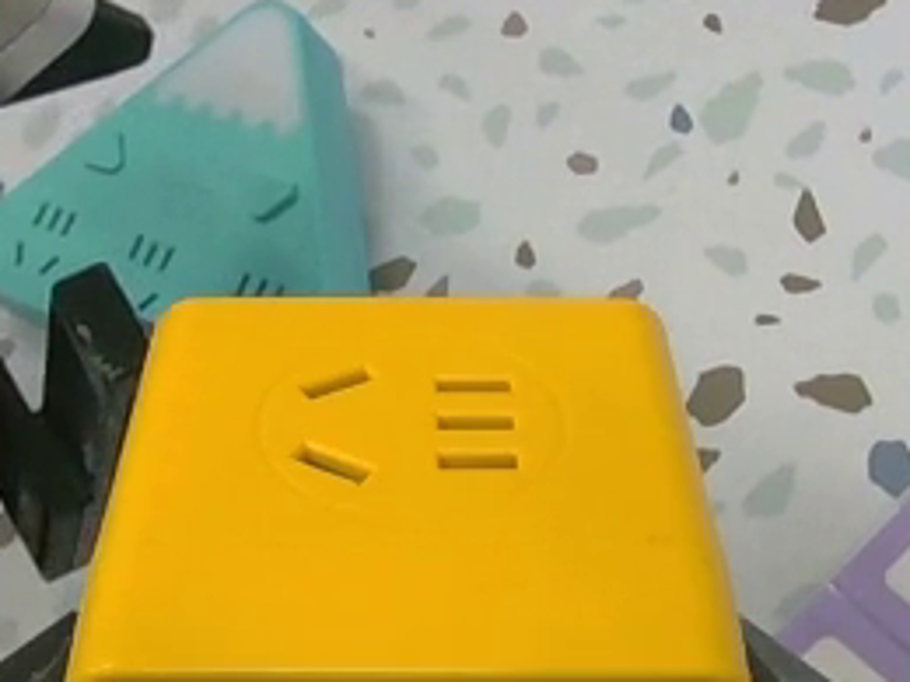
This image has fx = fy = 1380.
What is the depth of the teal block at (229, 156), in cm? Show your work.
Real size ≈ 10.5 cm
Edge pixels: (29, 180), (356, 142)
Size in pixels = sqrt((356 - 29)^2 + (180 - 142)^2) = 329 px
Depth = focal length * real size / size in pixels = 1380 * 10.5 / 329 = 44.0 cm
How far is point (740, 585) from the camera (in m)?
0.341
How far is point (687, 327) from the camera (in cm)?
37.9
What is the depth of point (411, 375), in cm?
14.3
